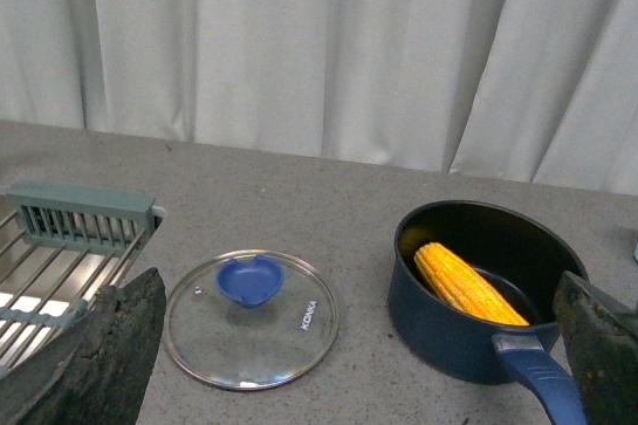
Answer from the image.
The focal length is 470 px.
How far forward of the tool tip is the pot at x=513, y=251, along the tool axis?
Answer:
About 314 mm, forward only.
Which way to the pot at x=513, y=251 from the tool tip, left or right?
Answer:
Right, that's it.
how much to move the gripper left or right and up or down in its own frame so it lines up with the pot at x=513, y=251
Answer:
You'd move 198 mm to the right and 221 mm down.
